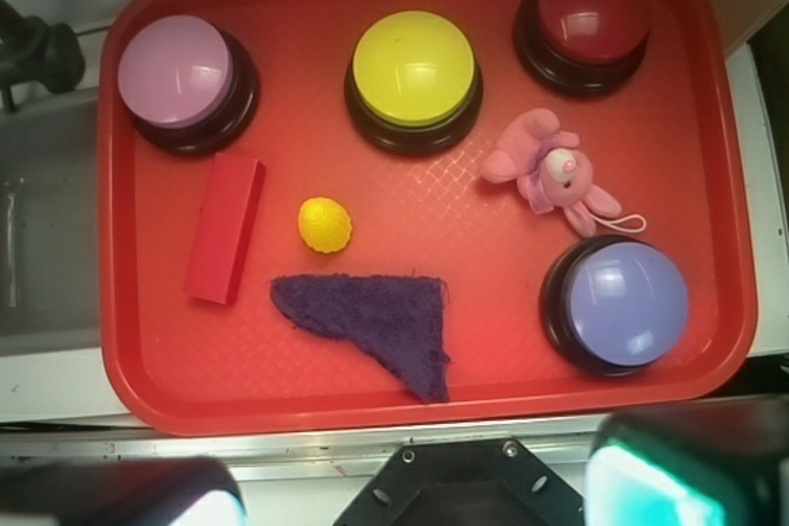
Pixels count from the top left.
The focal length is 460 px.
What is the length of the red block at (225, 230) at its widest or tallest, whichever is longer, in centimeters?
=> 9.3 centimeters
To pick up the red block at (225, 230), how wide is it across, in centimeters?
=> 3.4 centimeters
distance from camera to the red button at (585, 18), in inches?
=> 10.8 inches
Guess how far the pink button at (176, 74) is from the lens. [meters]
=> 0.272 meters
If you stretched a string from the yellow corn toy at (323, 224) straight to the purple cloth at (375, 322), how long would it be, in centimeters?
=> 6.8 centimeters
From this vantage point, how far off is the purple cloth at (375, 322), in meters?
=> 0.291 meters
